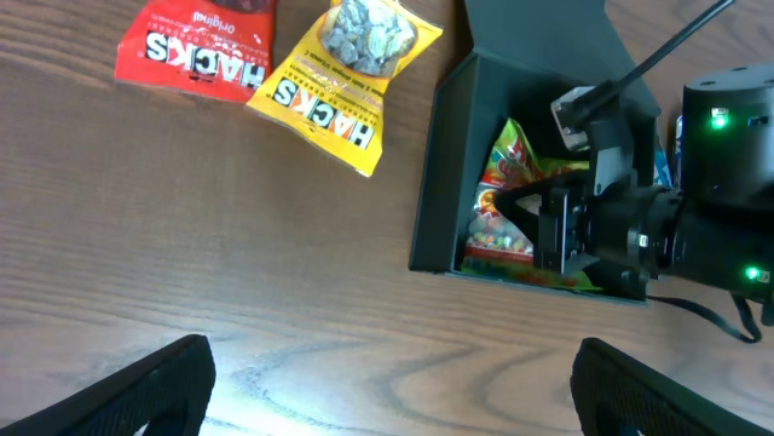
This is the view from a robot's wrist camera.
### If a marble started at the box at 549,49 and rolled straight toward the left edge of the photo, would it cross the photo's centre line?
yes

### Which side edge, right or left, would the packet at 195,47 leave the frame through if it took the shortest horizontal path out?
left

